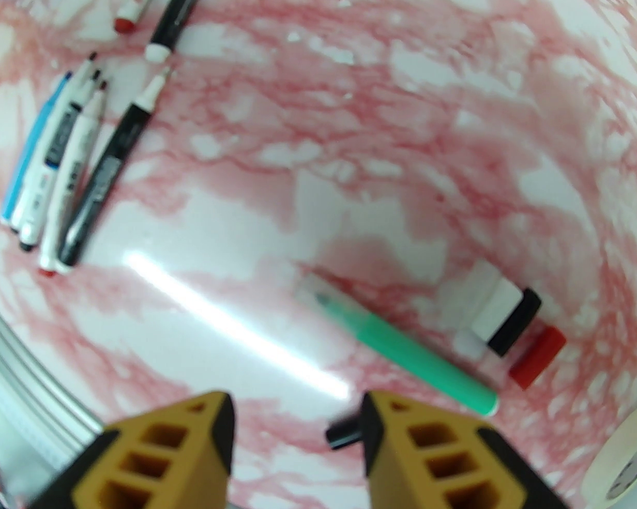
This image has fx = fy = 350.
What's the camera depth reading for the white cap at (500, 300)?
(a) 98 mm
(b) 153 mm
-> (b)
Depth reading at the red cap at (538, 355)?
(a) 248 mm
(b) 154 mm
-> (b)
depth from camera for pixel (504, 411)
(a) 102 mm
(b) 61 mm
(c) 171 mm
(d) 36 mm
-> (c)
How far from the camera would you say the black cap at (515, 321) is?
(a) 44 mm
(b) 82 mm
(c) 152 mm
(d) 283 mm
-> (c)
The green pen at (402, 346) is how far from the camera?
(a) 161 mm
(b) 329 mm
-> (a)
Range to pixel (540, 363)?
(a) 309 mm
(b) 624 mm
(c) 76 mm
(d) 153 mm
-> (d)
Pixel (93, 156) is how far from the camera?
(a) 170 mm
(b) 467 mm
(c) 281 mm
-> (a)
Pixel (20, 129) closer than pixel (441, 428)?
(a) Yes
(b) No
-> (b)
